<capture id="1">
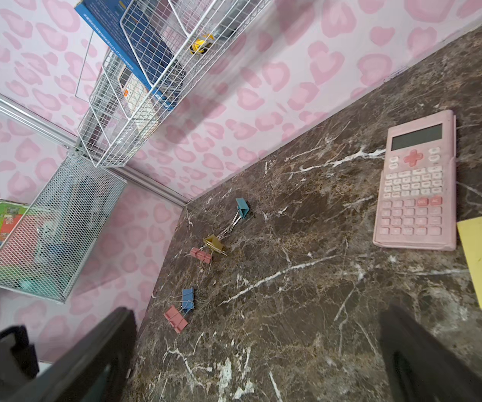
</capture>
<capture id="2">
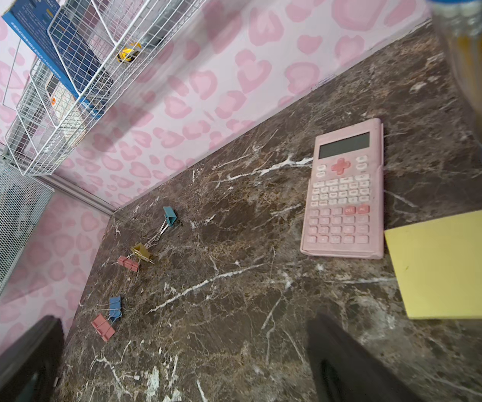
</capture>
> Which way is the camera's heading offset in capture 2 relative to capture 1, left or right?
right
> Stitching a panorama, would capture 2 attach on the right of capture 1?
yes
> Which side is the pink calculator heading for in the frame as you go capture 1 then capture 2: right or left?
left
